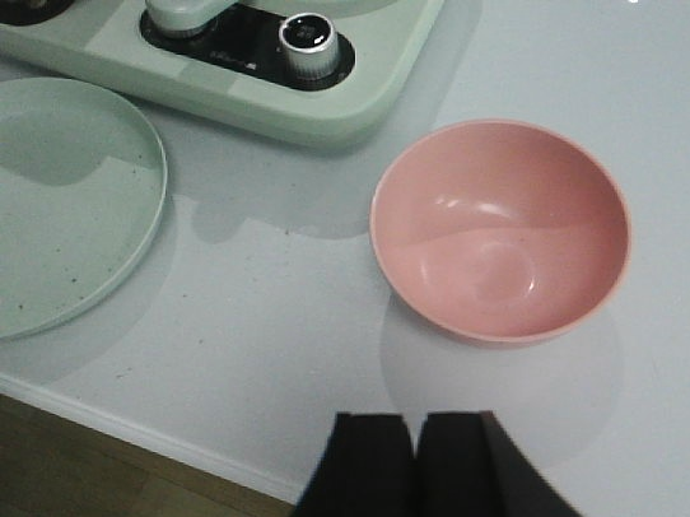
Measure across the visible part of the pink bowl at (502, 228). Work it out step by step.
True size ≈ 12.2 cm
Opposite edges: (419, 311), (580, 150)
Size in pixels = √((580 − 419)² + (311 − 150)²) = 228 px
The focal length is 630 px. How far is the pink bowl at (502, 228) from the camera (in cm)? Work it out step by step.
Distance from the camera = focal length × true size / size in pixels = 630 × 12.2 / 228 = 33.7 cm
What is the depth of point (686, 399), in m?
0.343
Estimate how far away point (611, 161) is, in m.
0.415
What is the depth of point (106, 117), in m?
0.412
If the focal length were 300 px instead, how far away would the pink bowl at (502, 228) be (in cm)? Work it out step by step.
Distance from the camera = focal length × true size / size in pixels = 300 × 12.2 / 228 = 16.1 cm
